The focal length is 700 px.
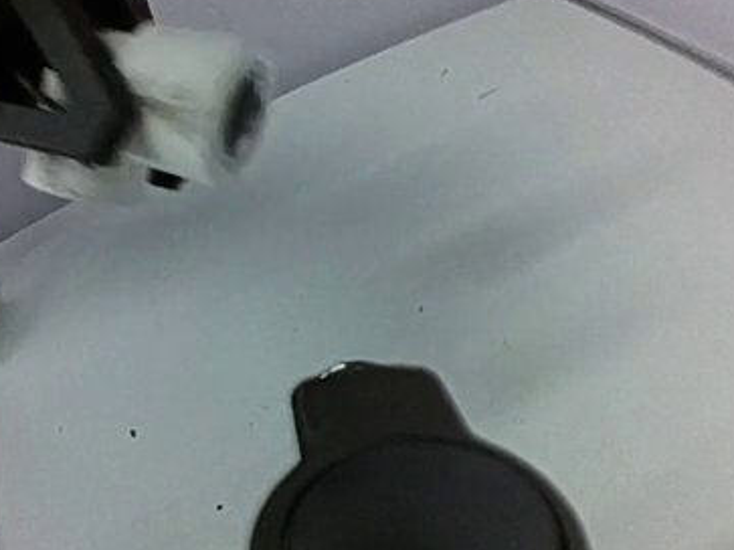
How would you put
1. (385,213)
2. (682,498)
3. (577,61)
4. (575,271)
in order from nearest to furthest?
(682,498) < (575,271) < (385,213) < (577,61)

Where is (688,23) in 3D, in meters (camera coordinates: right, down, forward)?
(0.339, -0.271, 0.655)

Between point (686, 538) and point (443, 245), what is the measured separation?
0.262 m

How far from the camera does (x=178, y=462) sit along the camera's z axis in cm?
40.9

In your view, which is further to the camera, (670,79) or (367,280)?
(670,79)

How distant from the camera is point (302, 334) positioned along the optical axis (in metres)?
0.462

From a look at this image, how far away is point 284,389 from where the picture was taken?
1.419ft

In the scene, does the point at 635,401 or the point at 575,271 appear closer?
the point at 635,401

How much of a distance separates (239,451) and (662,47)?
1.788ft

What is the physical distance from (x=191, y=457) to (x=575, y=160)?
359 mm

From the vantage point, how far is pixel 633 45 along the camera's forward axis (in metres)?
0.635

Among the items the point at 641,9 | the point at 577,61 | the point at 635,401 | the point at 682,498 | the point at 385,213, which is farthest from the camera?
the point at 641,9

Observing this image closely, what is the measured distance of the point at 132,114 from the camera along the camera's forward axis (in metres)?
0.152

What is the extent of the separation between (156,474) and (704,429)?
32.5cm

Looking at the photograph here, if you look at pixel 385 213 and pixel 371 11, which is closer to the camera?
pixel 385 213

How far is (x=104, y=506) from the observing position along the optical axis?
39.6cm

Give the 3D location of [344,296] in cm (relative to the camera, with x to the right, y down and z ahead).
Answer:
(-1.5, 1.5, 47.9)

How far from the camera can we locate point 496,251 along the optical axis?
47.7 cm

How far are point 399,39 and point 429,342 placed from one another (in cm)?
43.1

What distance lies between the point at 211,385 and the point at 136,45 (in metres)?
0.325

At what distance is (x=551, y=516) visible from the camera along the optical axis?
58 mm

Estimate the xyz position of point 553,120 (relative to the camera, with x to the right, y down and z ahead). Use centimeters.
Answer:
(15.8, -13.3, 57.2)

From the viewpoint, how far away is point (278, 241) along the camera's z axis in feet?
1.753
